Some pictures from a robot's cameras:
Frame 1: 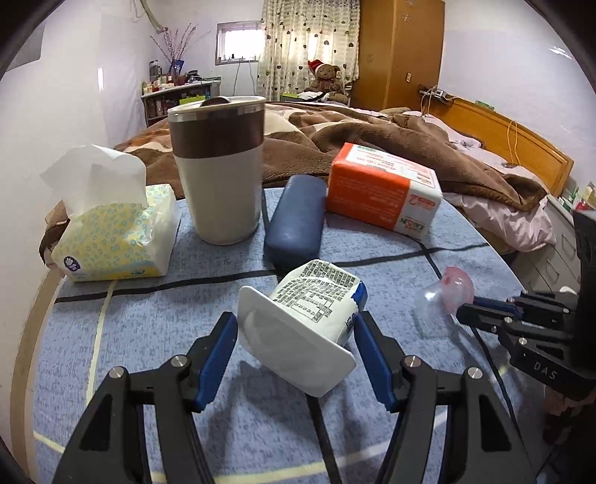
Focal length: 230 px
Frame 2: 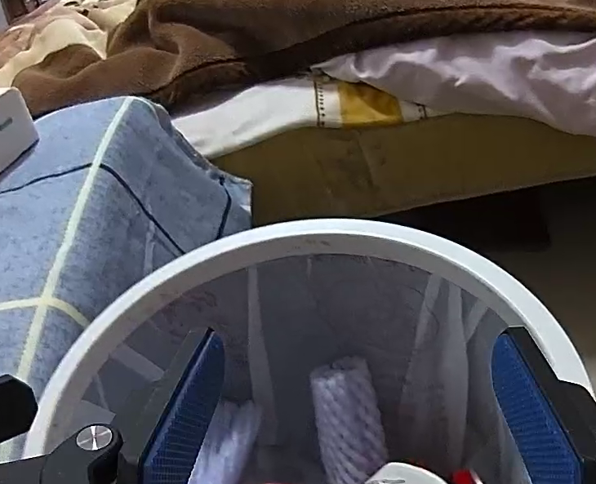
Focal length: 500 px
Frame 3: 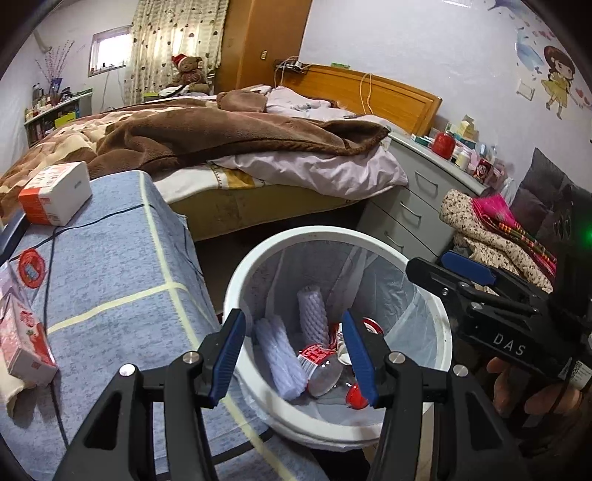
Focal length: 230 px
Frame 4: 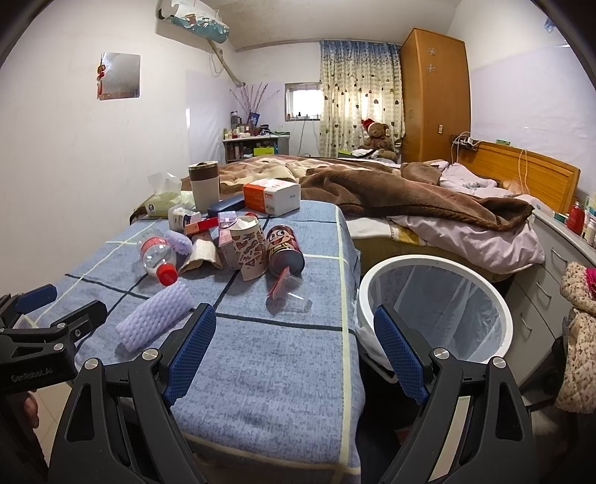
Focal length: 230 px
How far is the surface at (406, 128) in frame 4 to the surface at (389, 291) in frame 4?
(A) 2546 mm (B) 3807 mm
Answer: A
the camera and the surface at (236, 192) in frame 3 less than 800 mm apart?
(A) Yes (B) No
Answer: A
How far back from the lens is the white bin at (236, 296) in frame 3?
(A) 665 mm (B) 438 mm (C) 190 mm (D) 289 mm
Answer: C
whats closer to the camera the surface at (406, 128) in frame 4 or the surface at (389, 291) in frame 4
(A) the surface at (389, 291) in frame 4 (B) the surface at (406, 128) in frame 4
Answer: A
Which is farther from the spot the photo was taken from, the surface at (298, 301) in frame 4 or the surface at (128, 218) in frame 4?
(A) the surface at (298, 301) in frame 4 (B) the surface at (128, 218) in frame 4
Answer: B
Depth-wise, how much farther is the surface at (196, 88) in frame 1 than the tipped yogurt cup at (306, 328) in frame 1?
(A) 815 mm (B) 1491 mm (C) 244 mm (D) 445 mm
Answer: B
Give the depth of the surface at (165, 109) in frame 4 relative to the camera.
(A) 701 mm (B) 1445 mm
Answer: B
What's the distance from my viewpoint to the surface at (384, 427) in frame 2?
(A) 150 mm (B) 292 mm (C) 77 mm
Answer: B
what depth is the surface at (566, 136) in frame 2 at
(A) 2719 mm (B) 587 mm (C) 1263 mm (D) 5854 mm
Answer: B
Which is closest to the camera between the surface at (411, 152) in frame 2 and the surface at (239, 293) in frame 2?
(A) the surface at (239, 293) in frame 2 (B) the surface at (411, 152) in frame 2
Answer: A
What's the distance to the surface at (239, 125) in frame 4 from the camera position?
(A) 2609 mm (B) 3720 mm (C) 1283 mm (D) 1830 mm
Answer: A
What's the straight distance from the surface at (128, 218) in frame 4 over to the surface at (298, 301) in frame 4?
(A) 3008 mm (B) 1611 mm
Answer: B
